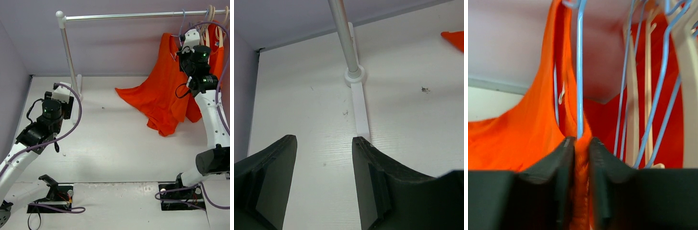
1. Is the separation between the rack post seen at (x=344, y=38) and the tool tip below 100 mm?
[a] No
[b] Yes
[a] No
